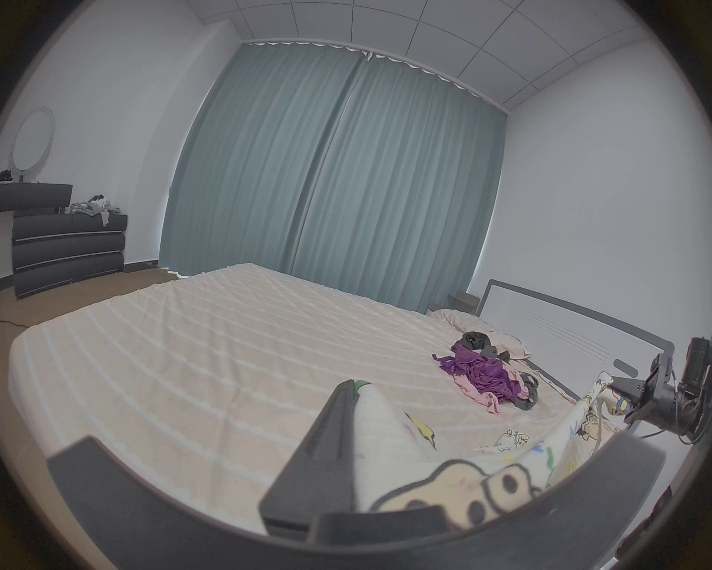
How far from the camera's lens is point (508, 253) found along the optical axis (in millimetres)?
1363

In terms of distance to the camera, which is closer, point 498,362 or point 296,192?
point 498,362

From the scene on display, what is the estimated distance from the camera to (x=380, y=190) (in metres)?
1.56

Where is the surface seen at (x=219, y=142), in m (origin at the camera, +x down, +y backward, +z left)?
(-1.378, -1.354, 1.311)

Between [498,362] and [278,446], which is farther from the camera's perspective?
[498,362]

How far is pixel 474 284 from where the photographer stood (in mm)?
1738

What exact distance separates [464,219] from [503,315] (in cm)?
97.3

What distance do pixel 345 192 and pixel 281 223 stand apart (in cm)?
61.7

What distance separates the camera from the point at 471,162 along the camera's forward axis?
1543 mm

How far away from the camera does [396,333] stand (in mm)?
905

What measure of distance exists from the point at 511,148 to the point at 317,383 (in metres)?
2.60

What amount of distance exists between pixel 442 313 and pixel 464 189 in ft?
4.00

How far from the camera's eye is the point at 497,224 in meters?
1.57

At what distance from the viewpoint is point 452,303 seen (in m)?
1.85

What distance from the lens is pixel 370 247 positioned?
1644mm

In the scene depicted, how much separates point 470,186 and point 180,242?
9.723 ft

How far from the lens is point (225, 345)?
0.43 meters

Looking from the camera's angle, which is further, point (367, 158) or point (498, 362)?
point (367, 158)

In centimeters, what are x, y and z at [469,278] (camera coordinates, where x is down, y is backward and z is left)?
(-6.9, -181.7, -119.0)

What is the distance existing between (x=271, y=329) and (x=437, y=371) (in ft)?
1.98

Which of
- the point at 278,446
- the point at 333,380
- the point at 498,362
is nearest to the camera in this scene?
the point at 278,446

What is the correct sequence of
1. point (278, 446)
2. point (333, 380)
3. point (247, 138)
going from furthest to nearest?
1. point (247, 138)
2. point (333, 380)
3. point (278, 446)

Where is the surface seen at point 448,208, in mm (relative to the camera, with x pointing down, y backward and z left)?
(-715, -1629, -883)
